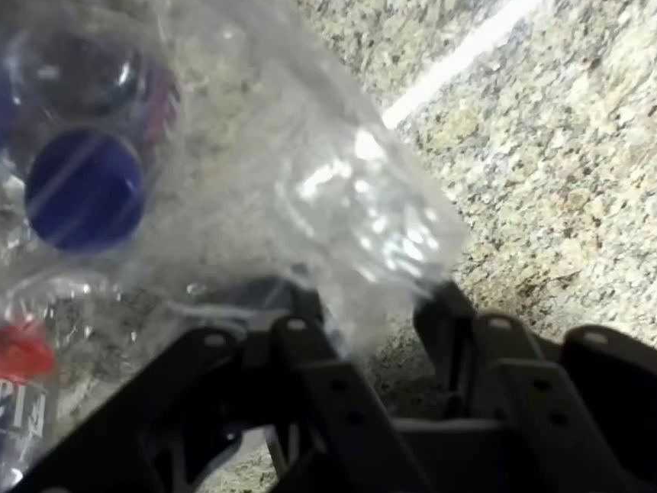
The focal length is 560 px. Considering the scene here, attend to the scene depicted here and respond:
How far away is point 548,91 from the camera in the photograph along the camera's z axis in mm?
392

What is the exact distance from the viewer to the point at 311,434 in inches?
3.64

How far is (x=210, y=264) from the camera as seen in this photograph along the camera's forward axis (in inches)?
14.24

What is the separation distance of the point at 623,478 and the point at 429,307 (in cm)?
8.2

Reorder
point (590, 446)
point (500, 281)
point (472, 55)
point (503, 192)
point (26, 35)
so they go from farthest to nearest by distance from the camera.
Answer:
1. point (500, 281)
2. point (503, 192)
3. point (472, 55)
4. point (26, 35)
5. point (590, 446)

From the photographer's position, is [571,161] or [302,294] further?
[571,161]

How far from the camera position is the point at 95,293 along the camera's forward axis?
0.35 meters

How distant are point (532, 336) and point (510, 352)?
12 mm

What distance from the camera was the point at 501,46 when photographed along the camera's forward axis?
360mm

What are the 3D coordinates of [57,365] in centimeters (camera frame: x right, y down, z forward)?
(-18.4, 8.1, 36.4)

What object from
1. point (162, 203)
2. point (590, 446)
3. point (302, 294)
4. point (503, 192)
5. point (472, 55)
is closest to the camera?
point (590, 446)

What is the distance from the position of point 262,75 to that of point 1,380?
0.22 metres

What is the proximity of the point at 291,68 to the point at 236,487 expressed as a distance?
37.2cm

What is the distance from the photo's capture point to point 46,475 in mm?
79

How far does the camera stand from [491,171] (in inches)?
16.22

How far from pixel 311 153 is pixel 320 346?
0.24m

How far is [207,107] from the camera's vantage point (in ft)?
1.02

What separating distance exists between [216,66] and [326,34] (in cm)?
6.5

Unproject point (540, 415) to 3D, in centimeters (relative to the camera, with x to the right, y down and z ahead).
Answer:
(3.4, 2.7, 9.4)

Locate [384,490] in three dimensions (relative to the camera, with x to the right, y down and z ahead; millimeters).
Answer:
(7, 31, 73)

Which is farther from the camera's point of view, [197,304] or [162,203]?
[197,304]

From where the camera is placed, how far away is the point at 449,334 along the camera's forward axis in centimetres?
14.2

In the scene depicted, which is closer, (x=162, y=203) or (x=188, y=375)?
(x=188, y=375)
